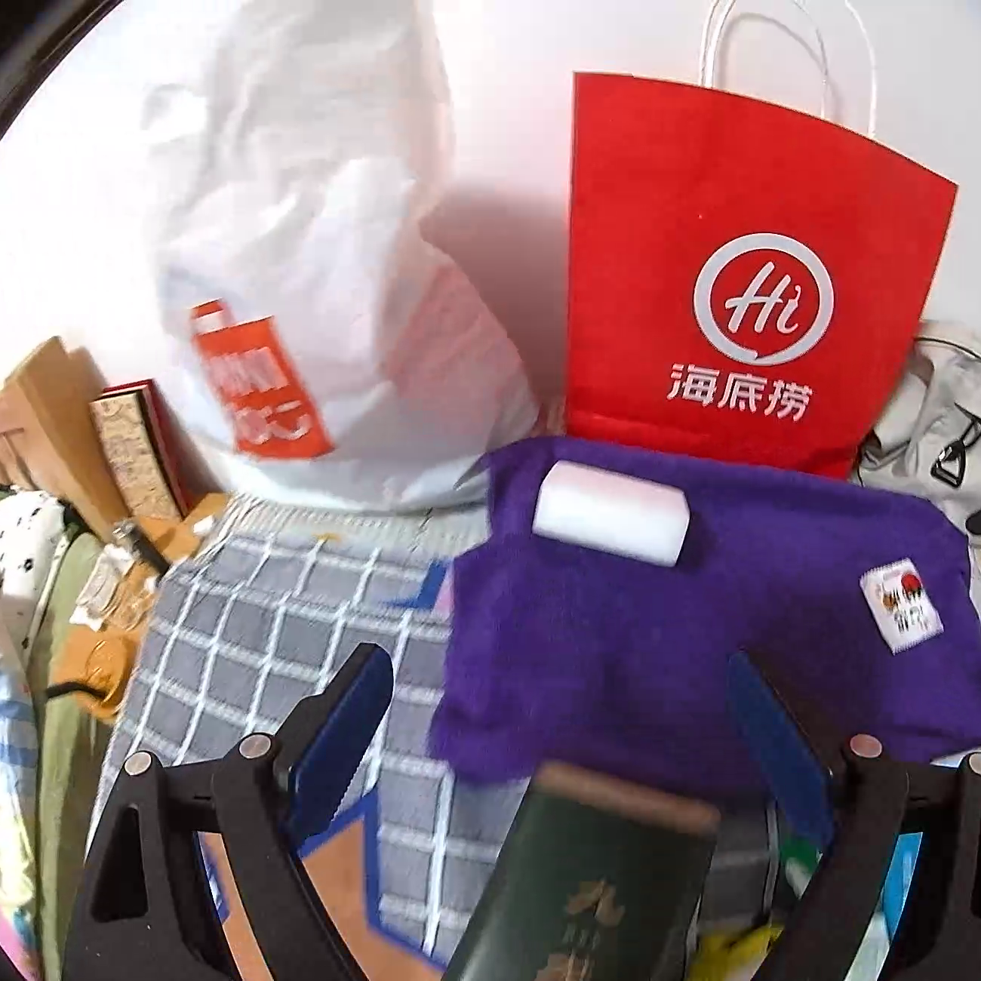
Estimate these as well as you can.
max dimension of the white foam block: 81 millimeters
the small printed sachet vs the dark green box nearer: the dark green box
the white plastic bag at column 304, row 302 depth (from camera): 160 millimeters
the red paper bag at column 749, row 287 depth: 219 millimeters
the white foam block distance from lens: 244 millimeters
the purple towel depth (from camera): 253 millimeters
